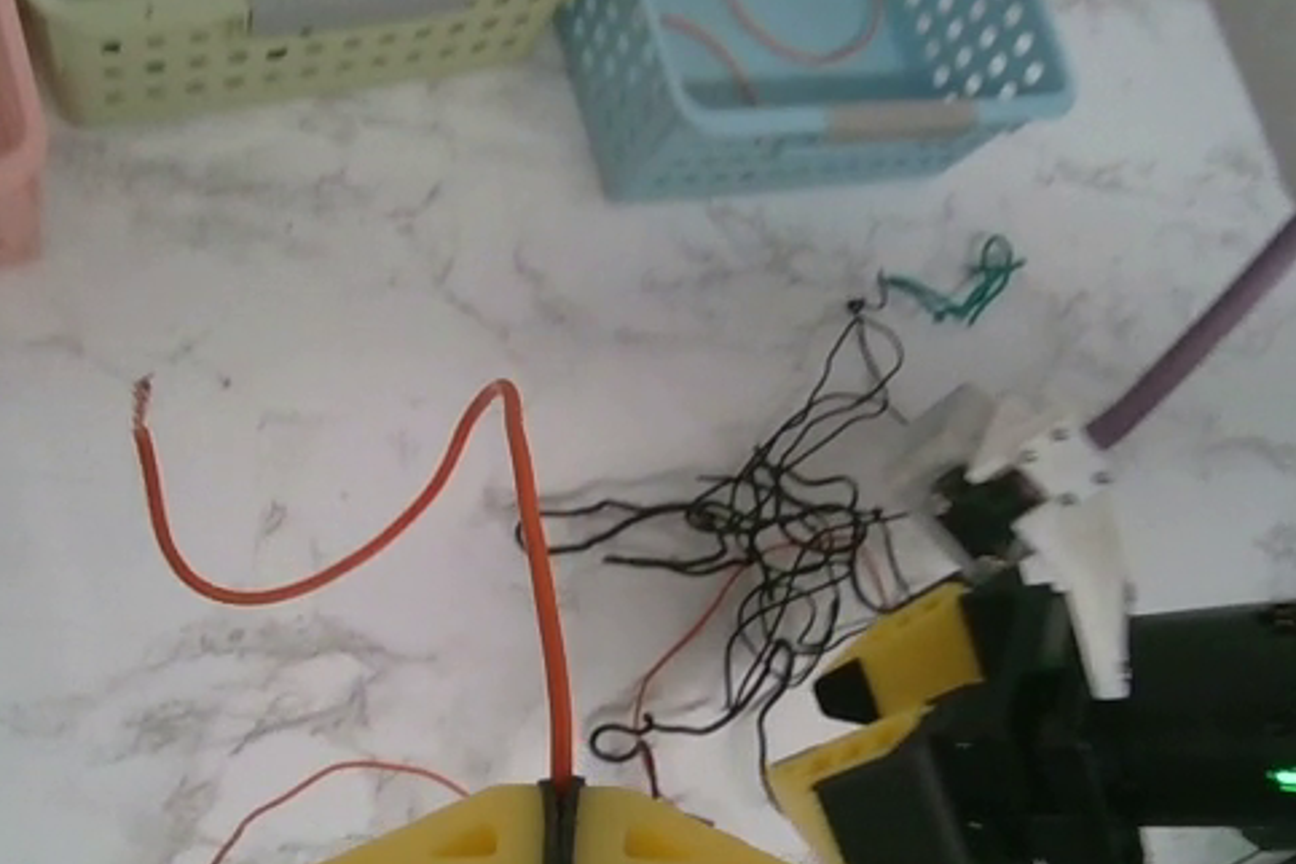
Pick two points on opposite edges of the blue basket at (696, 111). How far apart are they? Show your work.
Actual size ≈ 21.8 cm
Edges: (566, 48), (1044, 8)
Size in the image = sqrt((1044 - 566)^2 + (48 - 8)^2) = 480 px
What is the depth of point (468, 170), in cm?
44.3
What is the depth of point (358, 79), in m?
0.423
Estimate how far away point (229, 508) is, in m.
0.379
